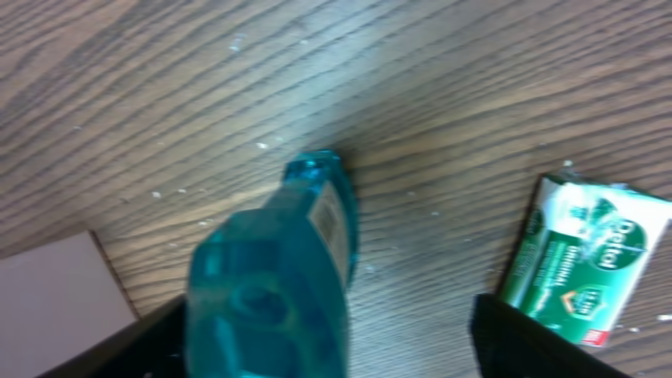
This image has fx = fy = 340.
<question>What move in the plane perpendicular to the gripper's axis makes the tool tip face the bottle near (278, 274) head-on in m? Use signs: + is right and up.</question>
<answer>[-0.011, 0.024]</answer>
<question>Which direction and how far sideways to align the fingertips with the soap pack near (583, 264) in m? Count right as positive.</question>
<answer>0.126</answer>
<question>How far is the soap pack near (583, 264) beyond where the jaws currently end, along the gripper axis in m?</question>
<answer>0.068</answer>
